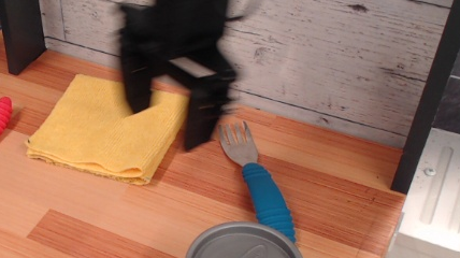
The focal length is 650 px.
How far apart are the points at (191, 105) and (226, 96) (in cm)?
2.2
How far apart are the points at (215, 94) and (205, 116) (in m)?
0.015
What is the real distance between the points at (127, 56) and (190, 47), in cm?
5.2
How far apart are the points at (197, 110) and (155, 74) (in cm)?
6.7
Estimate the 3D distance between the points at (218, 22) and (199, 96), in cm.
4.8
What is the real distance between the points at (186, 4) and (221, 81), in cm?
4.8
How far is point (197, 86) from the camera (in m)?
0.382
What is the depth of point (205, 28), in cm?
38.6
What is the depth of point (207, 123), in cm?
41.2
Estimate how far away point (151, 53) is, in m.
0.415
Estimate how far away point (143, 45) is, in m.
0.419
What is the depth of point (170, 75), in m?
0.410
